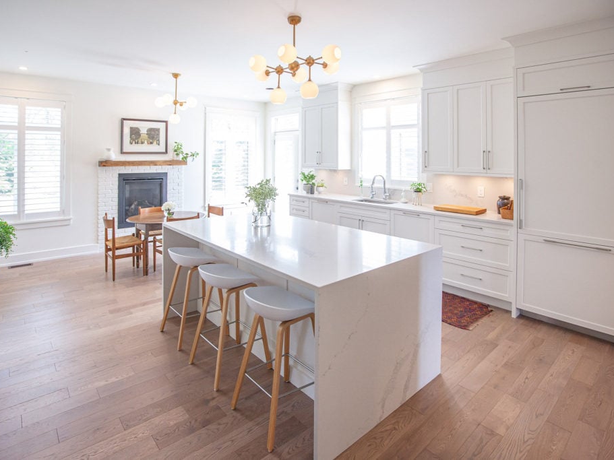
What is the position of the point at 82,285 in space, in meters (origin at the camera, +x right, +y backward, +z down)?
(-2.67, -4.52, 0.67)

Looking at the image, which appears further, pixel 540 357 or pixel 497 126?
pixel 497 126

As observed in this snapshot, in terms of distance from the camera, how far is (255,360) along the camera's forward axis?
2900mm

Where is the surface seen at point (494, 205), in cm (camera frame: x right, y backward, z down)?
(217, -451, -28)

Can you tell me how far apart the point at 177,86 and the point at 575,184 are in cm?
557

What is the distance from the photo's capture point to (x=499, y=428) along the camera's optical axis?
2175 mm

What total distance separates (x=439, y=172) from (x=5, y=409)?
4491 millimetres

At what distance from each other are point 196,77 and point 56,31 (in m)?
2.05

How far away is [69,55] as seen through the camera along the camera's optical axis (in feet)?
14.2

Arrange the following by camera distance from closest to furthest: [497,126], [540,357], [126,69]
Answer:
[540,357] < [497,126] < [126,69]

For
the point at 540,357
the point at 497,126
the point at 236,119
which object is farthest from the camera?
the point at 236,119

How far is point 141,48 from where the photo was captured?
13.2 feet

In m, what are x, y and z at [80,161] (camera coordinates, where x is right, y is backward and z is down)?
(-3.45, -5.78, -1.05)

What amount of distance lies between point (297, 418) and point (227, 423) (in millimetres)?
401

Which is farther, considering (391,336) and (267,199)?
(267,199)

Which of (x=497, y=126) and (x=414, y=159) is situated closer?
(x=497, y=126)

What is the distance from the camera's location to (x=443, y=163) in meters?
4.58

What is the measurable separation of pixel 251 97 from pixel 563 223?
5.54 m

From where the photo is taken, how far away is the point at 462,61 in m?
4.29

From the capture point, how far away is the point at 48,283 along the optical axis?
15.0 ft

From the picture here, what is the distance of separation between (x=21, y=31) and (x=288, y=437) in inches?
165

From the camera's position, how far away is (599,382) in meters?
2.65

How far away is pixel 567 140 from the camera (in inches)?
129
